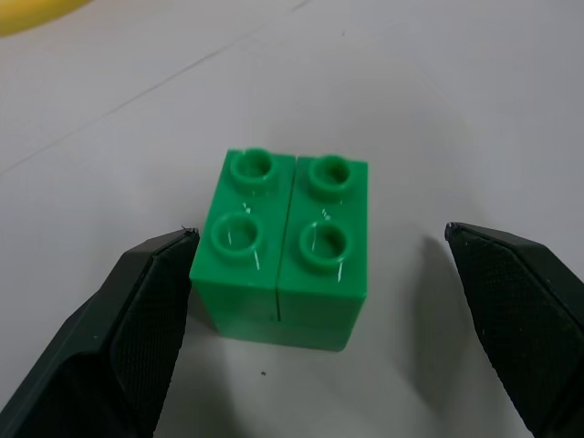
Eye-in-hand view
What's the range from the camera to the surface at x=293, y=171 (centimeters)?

8.4

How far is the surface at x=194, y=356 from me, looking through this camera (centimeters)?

9.0

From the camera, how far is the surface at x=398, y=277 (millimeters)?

99

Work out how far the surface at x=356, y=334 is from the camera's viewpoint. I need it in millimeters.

91

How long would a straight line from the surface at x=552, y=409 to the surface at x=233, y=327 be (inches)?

2.5

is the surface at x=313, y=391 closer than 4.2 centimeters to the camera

nope

